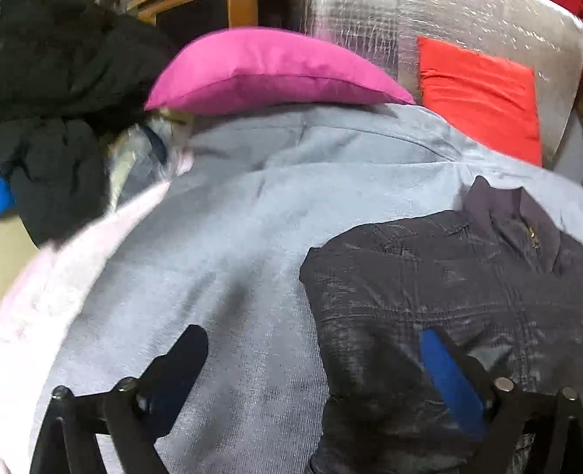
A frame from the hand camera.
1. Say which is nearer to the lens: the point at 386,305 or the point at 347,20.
point at 386,305
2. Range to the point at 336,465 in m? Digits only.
0.098
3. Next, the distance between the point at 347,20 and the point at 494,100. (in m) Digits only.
0.505
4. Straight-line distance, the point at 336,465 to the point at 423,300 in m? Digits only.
0.122
